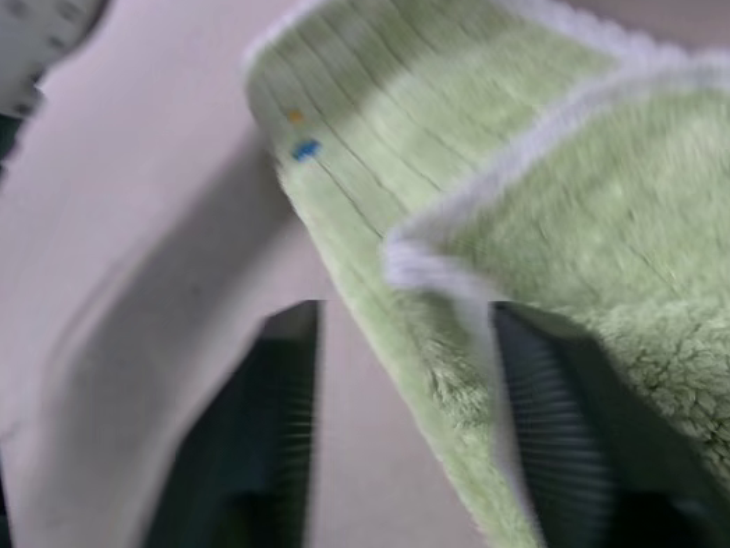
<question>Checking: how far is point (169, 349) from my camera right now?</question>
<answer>0.227 m.</answer>
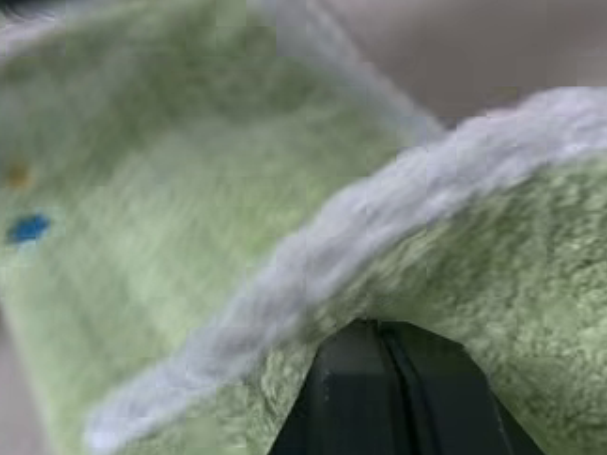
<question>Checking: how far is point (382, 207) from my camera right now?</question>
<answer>0.092 m.</answer>
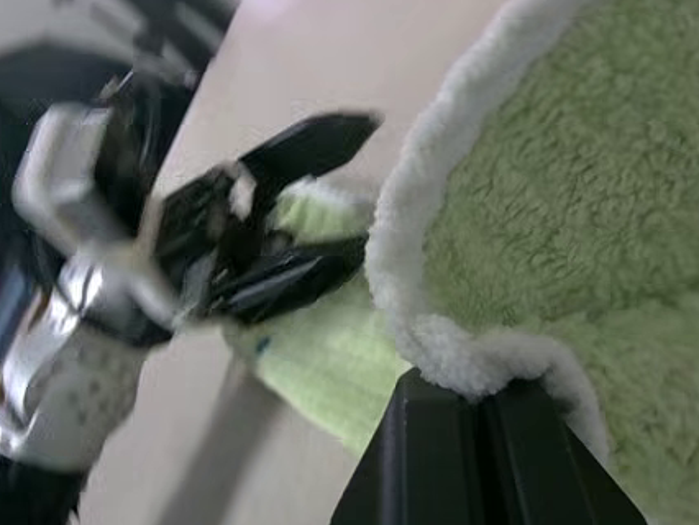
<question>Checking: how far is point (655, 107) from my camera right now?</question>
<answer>0.098 m.</answer>
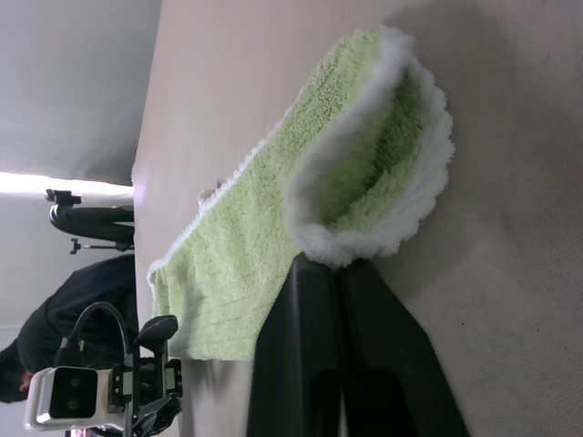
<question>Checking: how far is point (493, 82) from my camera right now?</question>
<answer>0.098 m.</answer>
